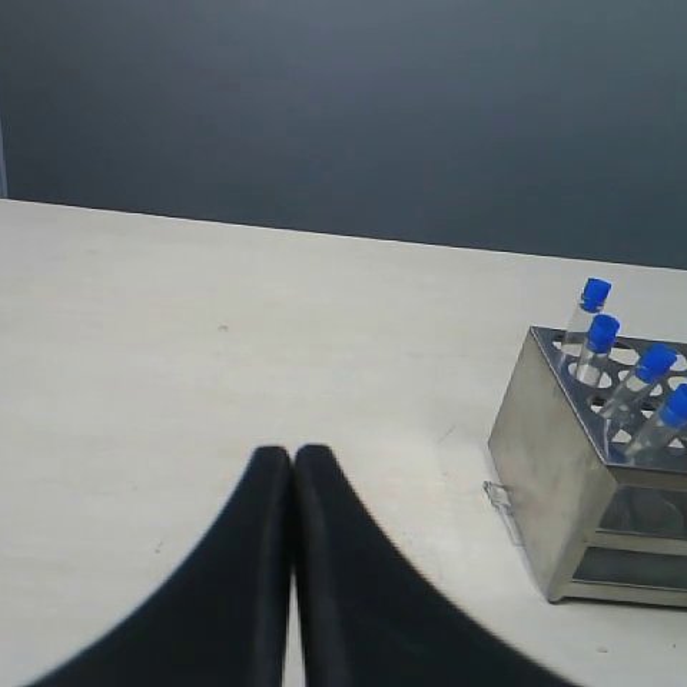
Input: How should I move, left or right, to get my gripper in line with the rack located at (x=551, y=480)?
[a] right
[b] left
Output: [a]
Input: Give the along-axis distance from the fingertip plane to the rack located at (x=551, y=480).
[a] 16.5 inches
[b] 33.3 inches
[c] 8.1 inches
[d] 67.3 inches
Output: [c]
Input: Give the horizontal offset in the image from the fingertips to the tubes located at (x=654, y=365).
[a] right by 7.1 inches
[b] left by 7.1 inches
Output: [a]
Input: How far in front of the end effector tip, along its axis, is the tubes located at (x=654, y=365)?
[a] 16.9 inches
[b] 4.4 inches
[c] 33.2 inches
[d] 8.6 inches
Output: [d]
